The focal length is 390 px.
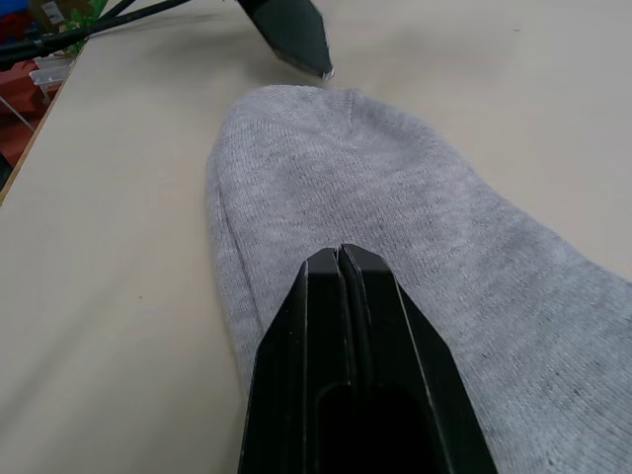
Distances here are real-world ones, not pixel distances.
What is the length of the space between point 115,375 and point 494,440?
0.281 feet

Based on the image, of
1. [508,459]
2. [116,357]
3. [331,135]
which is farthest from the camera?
[331,135]

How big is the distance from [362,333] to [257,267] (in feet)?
0.162

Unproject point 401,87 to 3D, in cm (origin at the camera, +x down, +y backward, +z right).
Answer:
(-6.8, -18.0, 3.9)

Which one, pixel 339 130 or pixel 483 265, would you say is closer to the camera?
pixel 483 265

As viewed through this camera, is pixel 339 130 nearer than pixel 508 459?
No

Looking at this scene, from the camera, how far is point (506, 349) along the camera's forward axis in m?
0.083

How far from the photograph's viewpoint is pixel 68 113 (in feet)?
0.614

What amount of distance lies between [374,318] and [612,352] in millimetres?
55

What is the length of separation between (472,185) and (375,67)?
0.104m

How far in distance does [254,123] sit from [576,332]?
11.2 centimetres

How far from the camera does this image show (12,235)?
0.429ft

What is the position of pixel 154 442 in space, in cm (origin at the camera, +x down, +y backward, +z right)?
(4.5, -8.2, -3.5)

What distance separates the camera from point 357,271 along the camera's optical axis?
75 mm

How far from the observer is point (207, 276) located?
10.8cm

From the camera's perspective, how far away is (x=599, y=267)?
0.098m

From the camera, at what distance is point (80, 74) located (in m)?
0.215

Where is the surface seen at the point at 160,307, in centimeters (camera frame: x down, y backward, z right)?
(2.0, -10.4, -4.3)

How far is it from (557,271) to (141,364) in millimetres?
105

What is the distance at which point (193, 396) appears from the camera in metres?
0.088

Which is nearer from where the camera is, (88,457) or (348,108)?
(88,457)

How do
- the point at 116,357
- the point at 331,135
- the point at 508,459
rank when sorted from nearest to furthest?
the point at 508,459 < the point at 116,357 < the point at 331,135

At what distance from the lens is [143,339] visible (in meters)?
0.099
